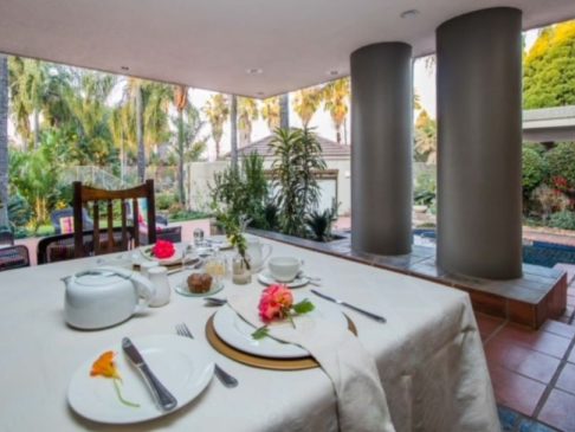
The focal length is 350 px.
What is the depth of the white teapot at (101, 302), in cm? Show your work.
Edge pixels: (63, 297), (151, 297)
Actual span across the view ≈ 22.0 cm
Apparent span = 151 − 63 = 88 px
Depth = focal length × actual span / apparent span = 350 × 22.0 / 88 = 87.5 cm
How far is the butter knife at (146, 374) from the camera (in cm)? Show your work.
Edge pixels: (121, 340), (174, 409)
Actual span across the view ≈ 15.2 cm
Apparent span = √((174 − 121)² + (409 − 340)²) = 87 px
Depth = focal length × actual span / apparent span = 350 × 15.2 / 87 = 61.1 cm
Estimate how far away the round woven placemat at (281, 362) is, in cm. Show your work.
Edge pixels: (204, 332), (357, 334)
Actual span across the view ≈ 30.6 cm
Apparent span = √((357 − 204)² + (334 − 332)²) = 153 px
Depth = focal length × actual span / apparent span = 350 × 30.6 / 153 = 70.0 cm
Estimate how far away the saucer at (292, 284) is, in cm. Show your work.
Edge pixels: (256, 277), (310, 282)
Actual span across the view ≈ 18.1 cm
Apparent span = √((310 − 256)² + (282 − 277)²) = 54 px
Depth = focal length × actual span / apparent span = 350 × 18.1 / 54 = 117.3 cm
